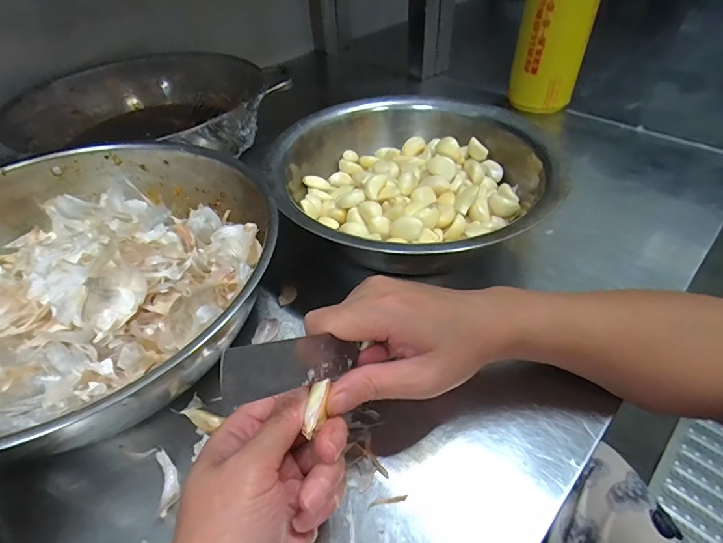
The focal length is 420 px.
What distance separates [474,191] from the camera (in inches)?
15.55

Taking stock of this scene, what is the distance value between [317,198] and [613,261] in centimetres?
29.8

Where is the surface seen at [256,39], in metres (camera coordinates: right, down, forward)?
(-0.250, -0.552, 1.000)

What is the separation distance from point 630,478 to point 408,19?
81.4 cm

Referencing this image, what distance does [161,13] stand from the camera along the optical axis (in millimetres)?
930

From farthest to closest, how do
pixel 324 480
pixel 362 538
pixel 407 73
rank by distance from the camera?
pixel 407 73 → pixel 362 538 → pixel 324 480

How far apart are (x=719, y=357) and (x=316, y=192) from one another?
355 millimetres

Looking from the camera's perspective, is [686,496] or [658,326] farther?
[686,496]

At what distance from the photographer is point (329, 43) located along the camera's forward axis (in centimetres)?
94.1

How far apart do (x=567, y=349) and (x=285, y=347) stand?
0.183 metres

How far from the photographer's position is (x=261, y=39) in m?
0.998

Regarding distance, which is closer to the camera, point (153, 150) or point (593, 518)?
point (153, 150)

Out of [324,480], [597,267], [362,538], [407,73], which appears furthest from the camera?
[407,73]

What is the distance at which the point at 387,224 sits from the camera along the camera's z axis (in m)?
0.378

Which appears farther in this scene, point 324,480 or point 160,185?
point 160,185

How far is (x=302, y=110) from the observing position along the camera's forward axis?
3.474ft

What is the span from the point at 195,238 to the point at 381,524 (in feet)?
0.887

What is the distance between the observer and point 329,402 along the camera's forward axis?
226 millimetres

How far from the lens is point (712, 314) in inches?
11.03

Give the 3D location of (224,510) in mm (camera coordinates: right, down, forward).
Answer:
(-56, 97, 171)

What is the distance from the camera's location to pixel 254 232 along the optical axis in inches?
14.64

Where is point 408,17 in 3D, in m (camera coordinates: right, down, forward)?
(0.087, -0.466, 0.773)

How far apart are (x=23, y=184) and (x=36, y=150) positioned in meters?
0.193
